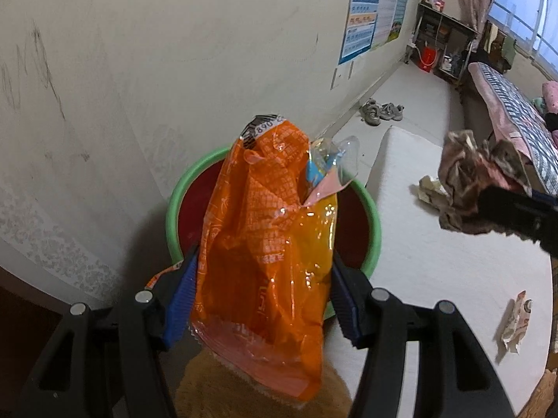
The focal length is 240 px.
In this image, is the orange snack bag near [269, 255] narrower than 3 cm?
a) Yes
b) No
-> b
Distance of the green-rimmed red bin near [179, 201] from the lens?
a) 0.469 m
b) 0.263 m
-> b
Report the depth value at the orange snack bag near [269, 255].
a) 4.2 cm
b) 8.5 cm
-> b
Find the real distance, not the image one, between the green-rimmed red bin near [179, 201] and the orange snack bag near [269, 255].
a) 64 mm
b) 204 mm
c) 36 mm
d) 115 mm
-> b
